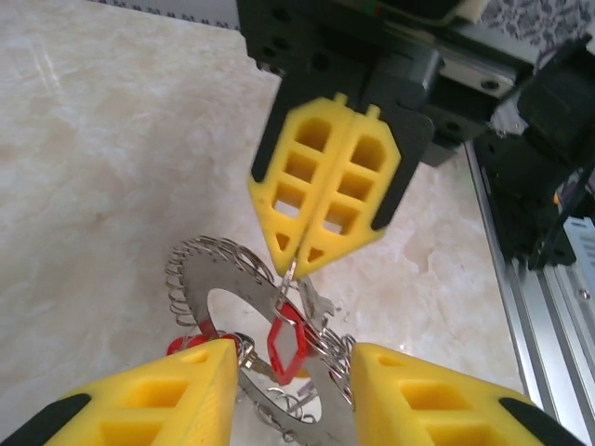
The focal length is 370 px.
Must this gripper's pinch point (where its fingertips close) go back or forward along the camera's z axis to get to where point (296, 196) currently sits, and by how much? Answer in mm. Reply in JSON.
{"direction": "forward", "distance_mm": 32}

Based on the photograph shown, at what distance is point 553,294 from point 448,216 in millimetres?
114

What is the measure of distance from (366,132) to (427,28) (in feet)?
0.129

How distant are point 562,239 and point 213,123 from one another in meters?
0.386

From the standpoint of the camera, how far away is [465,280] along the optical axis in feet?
1.068

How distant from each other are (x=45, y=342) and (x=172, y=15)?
1.859 feet

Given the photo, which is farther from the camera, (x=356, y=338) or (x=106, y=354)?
(x=356, y=338)

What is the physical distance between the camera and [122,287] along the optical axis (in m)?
0.278

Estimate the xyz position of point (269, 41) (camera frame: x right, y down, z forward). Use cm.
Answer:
(-0.8, -6.8, 13.4)

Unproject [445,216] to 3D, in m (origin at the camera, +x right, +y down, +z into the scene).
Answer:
(0.157, -0.009, 0.370)

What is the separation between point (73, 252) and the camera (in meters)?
0.290

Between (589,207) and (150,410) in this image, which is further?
(589,207)

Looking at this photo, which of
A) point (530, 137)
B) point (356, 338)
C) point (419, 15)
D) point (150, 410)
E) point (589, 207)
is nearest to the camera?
point (150, 410)

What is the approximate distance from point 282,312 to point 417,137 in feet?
0.252

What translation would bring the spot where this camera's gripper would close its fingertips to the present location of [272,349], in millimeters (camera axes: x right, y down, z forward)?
(-8, 17, 57)

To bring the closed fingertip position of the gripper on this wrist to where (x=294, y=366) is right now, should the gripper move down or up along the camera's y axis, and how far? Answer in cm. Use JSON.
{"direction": "down", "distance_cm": 2.1}

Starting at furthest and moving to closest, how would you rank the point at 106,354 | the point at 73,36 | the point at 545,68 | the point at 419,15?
the point at 73,36 → the point at 545,68 → the point at 106,354 → the point at 419,15

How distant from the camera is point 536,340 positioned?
0.977 ft

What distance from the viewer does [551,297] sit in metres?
0.326

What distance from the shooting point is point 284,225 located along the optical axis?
0.409 ft

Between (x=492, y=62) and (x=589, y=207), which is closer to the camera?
(x=492, y=62)

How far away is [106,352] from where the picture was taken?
0.814ft

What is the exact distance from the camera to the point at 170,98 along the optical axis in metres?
0.429

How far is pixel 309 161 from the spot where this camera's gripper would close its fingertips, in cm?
6.2

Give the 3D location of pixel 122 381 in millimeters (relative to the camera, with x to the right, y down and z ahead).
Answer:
(-32, 29, 69)

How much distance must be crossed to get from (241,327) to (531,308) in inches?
9.88

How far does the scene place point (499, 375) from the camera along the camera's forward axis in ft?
0.902
